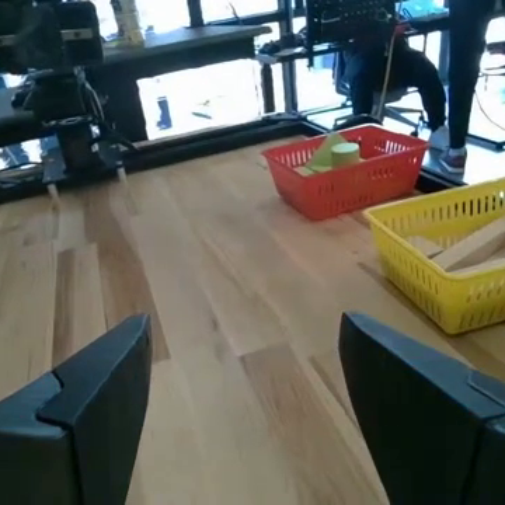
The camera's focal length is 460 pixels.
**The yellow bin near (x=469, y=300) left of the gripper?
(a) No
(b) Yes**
a

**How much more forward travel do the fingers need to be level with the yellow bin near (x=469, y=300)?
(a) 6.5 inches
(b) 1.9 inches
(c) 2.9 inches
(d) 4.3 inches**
a

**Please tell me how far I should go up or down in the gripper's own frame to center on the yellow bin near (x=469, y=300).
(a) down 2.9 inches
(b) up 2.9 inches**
a

